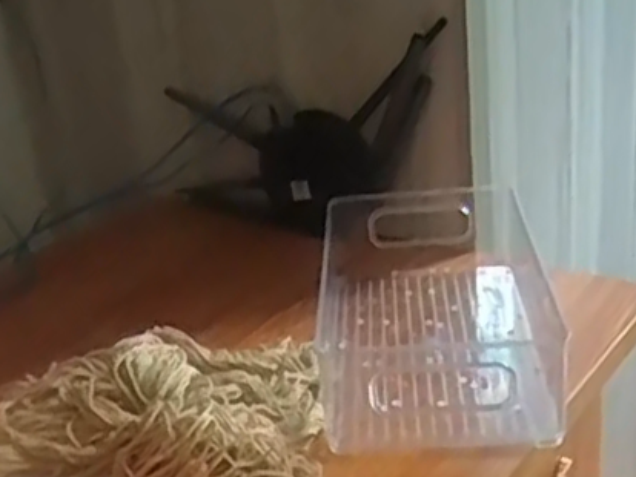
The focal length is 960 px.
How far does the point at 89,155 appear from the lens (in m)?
1.071

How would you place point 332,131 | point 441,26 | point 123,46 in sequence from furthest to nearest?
point 123,46 > point 332,131 > point 441,26

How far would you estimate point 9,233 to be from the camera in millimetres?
940

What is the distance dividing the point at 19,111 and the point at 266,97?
345 mm

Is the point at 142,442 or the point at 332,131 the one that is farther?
the point at 332,131

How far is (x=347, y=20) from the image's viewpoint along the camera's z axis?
0.828m

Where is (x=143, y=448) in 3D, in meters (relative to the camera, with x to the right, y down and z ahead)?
(-0.094, 0.113, 0.510)

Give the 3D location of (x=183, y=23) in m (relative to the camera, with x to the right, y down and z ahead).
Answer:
(-0.133, -0.213, 0.954)

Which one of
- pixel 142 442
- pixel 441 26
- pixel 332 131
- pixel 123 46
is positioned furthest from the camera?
pixel 123 46

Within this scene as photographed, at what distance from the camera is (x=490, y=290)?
79.8 centimetres

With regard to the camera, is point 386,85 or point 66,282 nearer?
point 386,85

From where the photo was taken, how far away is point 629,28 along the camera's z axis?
109.0cm

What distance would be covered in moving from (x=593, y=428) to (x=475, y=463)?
0.241m

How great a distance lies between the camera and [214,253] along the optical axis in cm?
93.9

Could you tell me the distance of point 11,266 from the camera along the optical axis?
3.096 ft

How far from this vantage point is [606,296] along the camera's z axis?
2.511 feet

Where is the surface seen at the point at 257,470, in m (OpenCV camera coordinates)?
(-0.033, 0.128, 0.526)

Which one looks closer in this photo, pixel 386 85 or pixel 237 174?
pixel 386 85

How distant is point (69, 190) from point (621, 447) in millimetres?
832

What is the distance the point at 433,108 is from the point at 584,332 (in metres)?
0.222

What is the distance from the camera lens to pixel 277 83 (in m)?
0.911

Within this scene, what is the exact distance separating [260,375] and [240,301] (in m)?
0.275

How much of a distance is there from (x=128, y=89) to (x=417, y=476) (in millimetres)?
605
